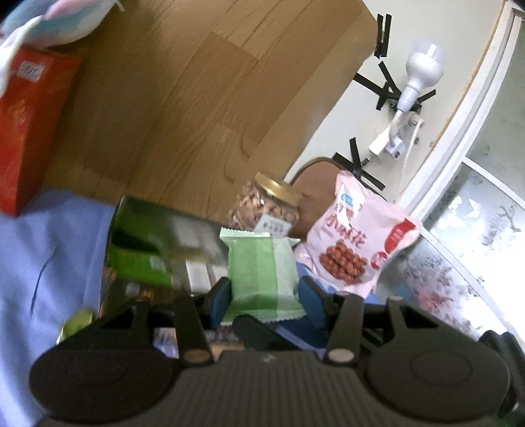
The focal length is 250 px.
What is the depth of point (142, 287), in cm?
16.1
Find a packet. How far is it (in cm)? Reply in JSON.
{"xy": [347, 249], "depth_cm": 49.9}
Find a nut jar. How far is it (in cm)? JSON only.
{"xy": [266, 203], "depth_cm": 38.5}
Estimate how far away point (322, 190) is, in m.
0.51
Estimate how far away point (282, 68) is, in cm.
33.0
